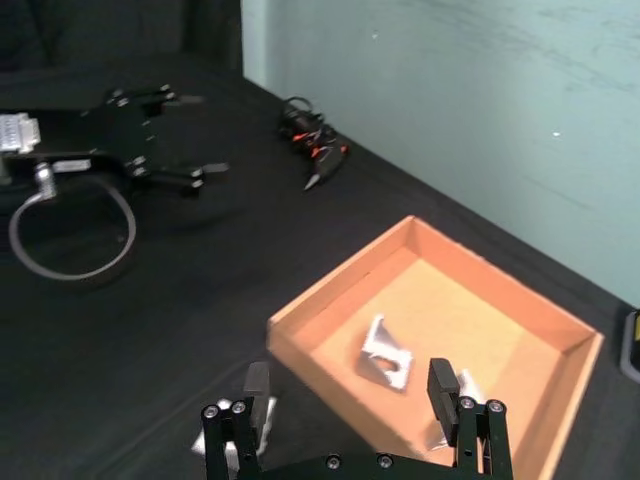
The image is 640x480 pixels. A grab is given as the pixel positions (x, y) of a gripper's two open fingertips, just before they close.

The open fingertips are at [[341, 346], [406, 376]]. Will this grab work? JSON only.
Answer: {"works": true}

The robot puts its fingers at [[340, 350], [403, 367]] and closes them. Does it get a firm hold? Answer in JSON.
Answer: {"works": true}

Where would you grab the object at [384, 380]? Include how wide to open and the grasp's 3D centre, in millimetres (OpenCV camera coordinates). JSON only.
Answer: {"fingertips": [[380, 390], [391, 330]], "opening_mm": 57, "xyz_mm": [53, 93, 311]}

